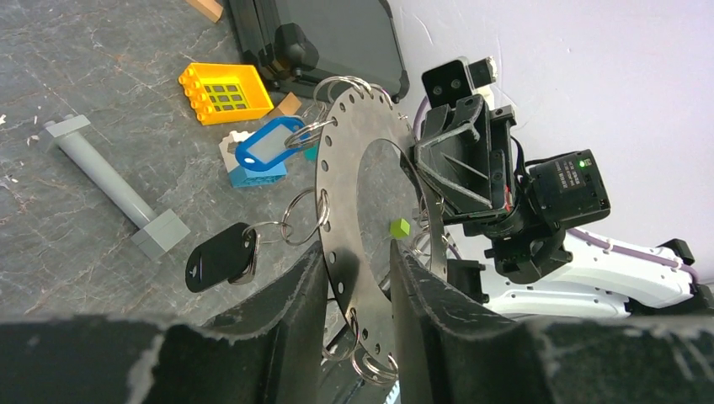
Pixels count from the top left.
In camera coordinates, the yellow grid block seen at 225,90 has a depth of 452 mm.
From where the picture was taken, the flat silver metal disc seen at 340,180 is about 141 mm away.
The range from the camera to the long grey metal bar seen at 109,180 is 313 mm.
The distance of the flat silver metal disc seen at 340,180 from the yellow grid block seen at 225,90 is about 375 mm.
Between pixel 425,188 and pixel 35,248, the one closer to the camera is pixel 425,188.
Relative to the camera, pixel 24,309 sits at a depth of 261 mm.
